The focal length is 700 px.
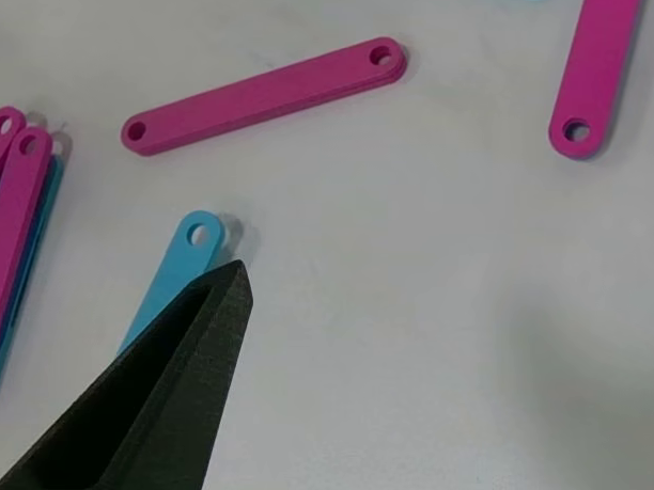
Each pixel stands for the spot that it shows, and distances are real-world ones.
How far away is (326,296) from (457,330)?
0.177ft

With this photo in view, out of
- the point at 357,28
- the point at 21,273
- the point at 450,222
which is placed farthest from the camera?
the point at 21,273

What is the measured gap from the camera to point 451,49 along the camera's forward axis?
282mm

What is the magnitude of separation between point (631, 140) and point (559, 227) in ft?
0.14

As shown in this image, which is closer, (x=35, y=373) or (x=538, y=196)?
(x=538, y=196)

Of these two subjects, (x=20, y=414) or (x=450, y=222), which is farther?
(x=20, y=414)

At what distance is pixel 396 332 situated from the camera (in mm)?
252

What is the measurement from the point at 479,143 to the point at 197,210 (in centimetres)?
12.1

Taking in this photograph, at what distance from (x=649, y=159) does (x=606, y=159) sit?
0.01 m

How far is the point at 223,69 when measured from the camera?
0.33 metres

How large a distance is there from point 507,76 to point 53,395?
22.4 centimetres

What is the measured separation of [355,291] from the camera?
0.869 feet

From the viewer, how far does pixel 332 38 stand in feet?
1.01

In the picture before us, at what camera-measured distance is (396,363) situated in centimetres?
24.9

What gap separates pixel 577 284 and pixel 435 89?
99 mm

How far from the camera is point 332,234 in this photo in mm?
277

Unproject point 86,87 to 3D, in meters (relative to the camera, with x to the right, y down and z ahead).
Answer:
(-0.108, -0.072, 0.356)

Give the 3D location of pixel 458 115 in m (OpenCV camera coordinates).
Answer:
(0.052, -0.050, 0.271)

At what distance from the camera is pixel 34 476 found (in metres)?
0.09

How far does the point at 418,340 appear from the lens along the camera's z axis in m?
0.25

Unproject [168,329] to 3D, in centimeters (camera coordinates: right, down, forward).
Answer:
(-2.4, 1.3, 11.2)

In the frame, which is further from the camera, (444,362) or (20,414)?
(20,414)

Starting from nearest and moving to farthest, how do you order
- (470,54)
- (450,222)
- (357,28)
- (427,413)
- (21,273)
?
1. (427,413)
2. (450,222)
3. (470,54)
4. (357,28)
5. (21,273)
